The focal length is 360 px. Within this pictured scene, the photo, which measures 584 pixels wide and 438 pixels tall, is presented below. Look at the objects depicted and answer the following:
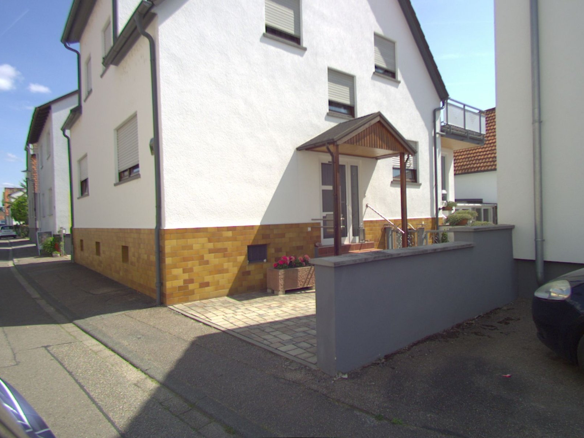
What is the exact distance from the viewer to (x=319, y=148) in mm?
8430

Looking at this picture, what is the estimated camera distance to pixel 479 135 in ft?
44.1

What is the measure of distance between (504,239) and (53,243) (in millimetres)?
18605

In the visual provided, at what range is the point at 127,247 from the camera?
8.60 metres

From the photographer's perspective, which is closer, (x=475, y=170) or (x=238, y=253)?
(x=238, y=253)

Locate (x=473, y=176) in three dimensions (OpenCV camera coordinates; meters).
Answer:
(10.89, -2.46, 21.44)

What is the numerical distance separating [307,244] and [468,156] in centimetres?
1811

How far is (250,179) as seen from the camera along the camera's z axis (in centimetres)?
735

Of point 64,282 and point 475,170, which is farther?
point 475,170

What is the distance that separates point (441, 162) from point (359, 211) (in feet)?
13.9

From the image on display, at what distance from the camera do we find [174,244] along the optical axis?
6.39 meters

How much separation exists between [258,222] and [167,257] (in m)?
1.93

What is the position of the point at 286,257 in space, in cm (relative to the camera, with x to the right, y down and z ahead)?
(-11, 81, 780)

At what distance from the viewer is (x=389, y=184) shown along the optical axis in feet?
33.1

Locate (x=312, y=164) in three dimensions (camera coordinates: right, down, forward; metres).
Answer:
(0.49, -1.23, 8.38)

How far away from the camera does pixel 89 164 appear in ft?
37.4

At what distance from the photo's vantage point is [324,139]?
24.7 ft

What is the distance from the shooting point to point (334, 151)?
746 centimetres

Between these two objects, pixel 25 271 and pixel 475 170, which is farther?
pixel 475 170

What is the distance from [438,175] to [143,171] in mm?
8744

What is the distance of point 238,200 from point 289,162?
1513 mm

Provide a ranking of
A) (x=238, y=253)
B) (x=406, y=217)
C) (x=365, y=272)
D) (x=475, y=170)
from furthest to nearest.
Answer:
(x=475, y=170), (x=406, y=217), (x=365, y=272), (x=238, y=253)

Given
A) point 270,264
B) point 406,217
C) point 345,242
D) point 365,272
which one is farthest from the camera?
point 406,217
